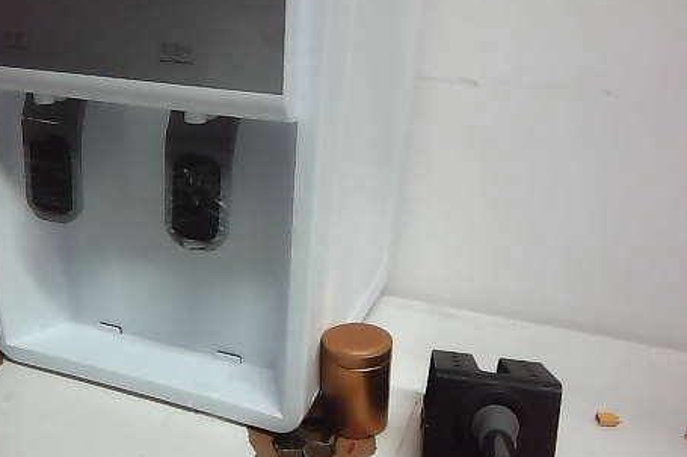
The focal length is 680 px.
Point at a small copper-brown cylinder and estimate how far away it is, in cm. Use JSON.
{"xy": [357, 349], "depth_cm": 43.8}
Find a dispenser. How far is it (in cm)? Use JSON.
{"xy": [178, 125], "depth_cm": 39.0}
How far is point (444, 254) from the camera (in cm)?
61.7
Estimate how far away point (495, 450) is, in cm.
31.1
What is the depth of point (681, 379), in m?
0.535
